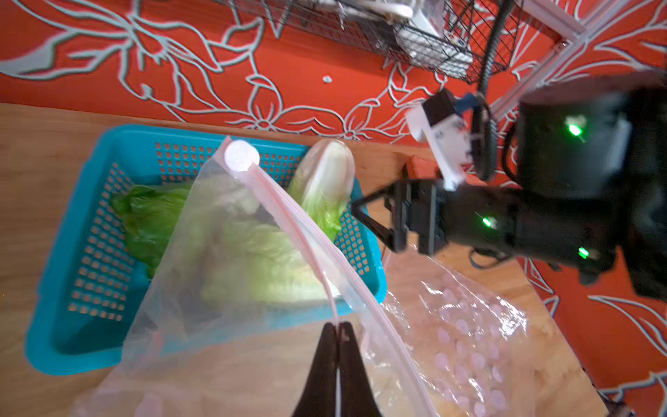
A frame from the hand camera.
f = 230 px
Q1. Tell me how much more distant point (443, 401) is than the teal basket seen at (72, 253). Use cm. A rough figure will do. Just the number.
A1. 17

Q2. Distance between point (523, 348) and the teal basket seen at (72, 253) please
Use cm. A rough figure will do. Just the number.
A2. 74

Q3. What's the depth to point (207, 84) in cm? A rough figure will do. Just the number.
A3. 44

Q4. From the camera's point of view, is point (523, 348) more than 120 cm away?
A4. No

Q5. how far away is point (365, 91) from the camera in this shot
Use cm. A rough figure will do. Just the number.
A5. 56

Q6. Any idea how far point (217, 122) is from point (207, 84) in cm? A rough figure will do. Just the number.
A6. 8

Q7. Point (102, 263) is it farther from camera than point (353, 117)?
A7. No

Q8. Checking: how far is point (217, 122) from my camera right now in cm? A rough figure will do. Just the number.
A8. 50

